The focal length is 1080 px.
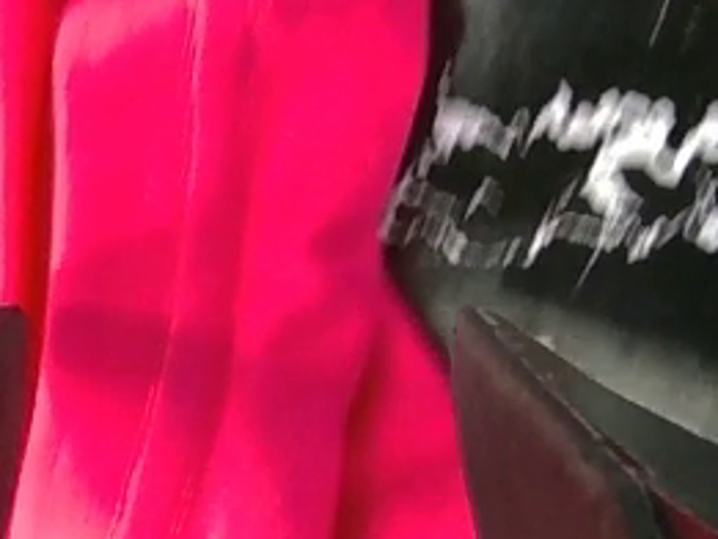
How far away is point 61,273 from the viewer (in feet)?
0.52

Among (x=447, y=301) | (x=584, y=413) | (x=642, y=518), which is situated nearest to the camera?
(x=642, y=518)

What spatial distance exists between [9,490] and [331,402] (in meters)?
0.05

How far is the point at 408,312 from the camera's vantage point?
17.1 centimetres

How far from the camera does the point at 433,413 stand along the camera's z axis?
17.0 cm

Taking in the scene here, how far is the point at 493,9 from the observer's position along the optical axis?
15.3 cm

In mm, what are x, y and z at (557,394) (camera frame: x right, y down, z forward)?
(20, 13, 114)

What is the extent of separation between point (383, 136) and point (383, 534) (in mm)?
63

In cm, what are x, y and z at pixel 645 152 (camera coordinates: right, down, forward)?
(3.9, -1.6, 15.3)

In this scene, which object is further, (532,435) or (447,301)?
(447,301)

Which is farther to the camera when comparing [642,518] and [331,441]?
[331,441]

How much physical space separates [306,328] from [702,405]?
58mm

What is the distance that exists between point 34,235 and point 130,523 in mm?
47

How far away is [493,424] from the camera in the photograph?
134 mm

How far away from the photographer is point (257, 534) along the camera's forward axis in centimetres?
16.5

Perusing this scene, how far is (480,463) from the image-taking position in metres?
0.14

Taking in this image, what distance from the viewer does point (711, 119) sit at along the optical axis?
0.488ft

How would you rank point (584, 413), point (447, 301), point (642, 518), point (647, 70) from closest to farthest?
point (642, 518) → point (584, 413) → point (647, 70) → point (447, 301)

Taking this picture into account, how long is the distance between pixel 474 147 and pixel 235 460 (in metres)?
0.06

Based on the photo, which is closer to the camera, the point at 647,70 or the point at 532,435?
the point at 532,435

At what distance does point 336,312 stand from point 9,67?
6.0 cm

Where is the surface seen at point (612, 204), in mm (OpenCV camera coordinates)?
(35, -9, 157)

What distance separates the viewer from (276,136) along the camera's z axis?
0.489ft
